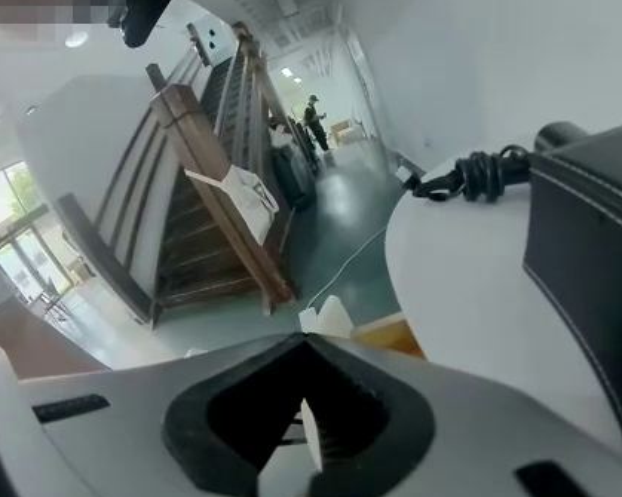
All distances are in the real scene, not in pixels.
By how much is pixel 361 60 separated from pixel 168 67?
3.12m

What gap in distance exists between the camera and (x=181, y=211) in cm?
218.4

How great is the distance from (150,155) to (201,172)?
6.541 ft

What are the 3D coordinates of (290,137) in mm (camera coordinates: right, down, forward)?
(-230, -1240, 2301)

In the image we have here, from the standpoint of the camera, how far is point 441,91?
0.99 metres

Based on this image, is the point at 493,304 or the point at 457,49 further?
the point at 457,49

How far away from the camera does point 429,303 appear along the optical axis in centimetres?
17.1

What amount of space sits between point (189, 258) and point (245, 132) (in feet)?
3.86

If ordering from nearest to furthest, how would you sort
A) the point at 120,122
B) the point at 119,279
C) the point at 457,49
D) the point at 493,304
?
1. the point at 493,304
2. the point at 457,49
3. the point at 119,279
4. the point at 120,122

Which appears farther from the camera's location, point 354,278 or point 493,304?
point 354,278

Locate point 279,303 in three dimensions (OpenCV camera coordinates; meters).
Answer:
(-0.195, 0.349, 1.392)

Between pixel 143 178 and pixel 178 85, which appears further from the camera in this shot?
pixel 143 178

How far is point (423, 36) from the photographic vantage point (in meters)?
0.84

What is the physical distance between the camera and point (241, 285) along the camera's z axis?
1.58 metres

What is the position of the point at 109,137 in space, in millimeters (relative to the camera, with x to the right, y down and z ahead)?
(-2099, -1111, 1657)

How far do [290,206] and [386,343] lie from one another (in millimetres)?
2124

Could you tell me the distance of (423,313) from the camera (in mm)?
167

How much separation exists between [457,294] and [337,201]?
87.75 inches

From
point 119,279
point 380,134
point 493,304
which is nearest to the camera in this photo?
point 493,304

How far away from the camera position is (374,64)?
1.91 metres

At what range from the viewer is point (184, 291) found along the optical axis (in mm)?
1729

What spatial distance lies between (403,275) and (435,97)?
1.47 meters

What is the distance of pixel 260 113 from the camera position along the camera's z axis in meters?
2.09
